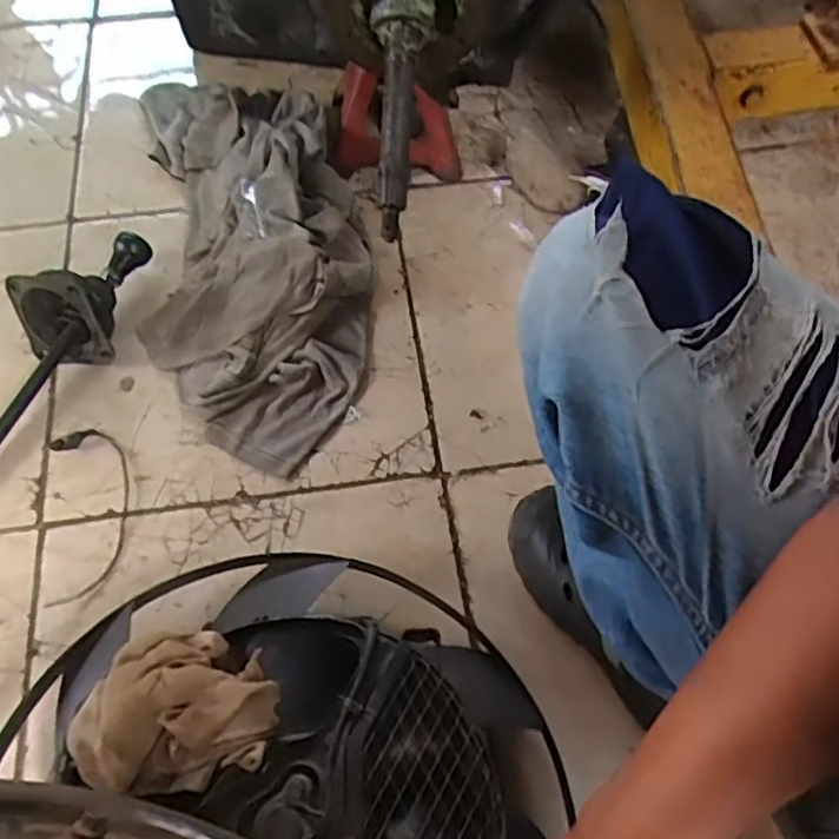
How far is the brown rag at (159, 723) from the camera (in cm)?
52.3
